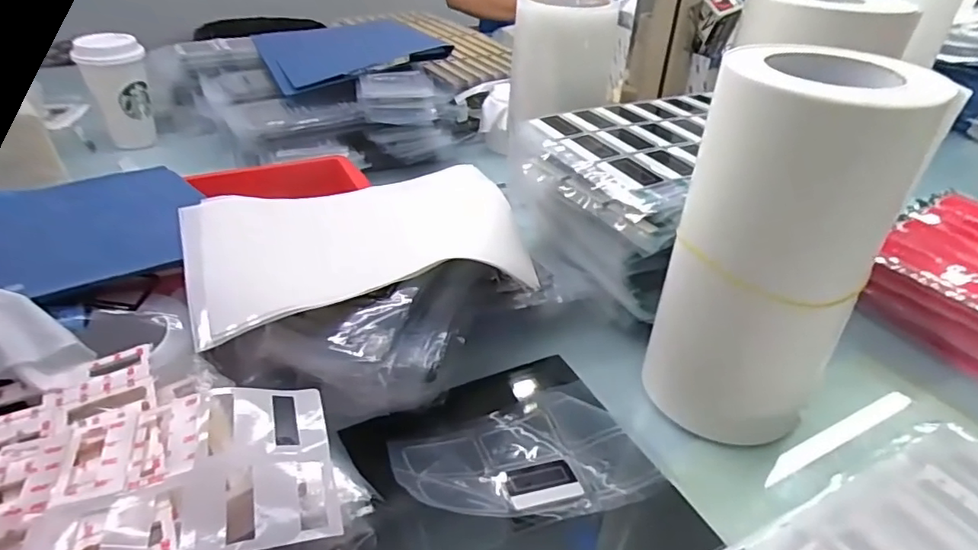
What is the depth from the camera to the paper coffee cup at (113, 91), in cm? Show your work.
Edges: (105, 33), (120, 149)
Physical size across the view ≈ 18.3 cm
Size in the image = √((120 - 105)² + (149 - 33)²) = 117 px
Focal length ≈ 580 px
Depth = focal length · physical size / size in the image = 580 · 18.3 / 117 = 90.7 cm
